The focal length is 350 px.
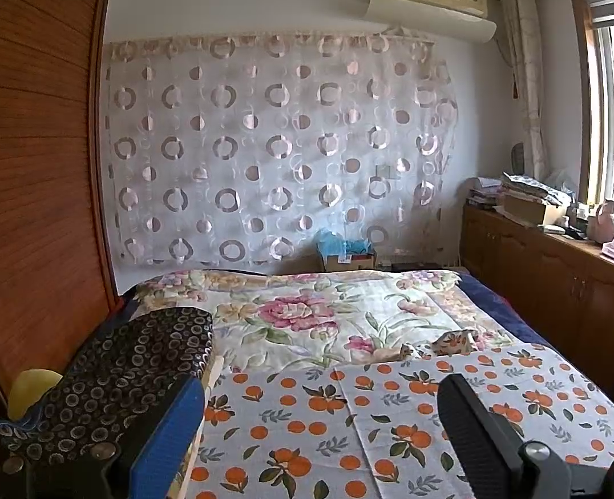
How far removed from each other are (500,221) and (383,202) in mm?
721

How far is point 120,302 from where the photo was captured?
119.4 centimetres

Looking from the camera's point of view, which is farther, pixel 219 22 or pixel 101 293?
pixel 219 22

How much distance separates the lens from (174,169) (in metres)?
1.916

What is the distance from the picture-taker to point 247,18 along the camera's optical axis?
1735 mm

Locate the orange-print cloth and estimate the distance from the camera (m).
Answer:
(329, 477), 0.275 m

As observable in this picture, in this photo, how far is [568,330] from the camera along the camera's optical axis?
130.2 cm

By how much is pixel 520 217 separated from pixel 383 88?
42.53 inches

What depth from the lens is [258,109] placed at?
1894 mm

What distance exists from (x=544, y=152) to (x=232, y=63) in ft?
6.340

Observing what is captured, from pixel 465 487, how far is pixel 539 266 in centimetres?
165.3

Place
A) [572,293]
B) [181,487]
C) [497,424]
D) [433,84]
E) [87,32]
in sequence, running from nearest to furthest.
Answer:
[497,424] < [181,487] < [87,32] < [572,293] < [433,84]

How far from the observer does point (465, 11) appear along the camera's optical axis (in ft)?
5.401

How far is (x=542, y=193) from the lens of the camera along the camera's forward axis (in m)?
1.503

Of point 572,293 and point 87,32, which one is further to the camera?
point 572,293

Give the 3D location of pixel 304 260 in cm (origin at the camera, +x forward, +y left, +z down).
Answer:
(216.0, 1.6, 6.8)

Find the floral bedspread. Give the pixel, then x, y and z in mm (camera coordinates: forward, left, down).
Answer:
(306, 311), at (1189, 1, 210)

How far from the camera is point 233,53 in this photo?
178.5 centimetres

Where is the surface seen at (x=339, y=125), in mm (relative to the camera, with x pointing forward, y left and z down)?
(1976, -182, -725)

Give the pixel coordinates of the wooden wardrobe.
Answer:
(15, 163)
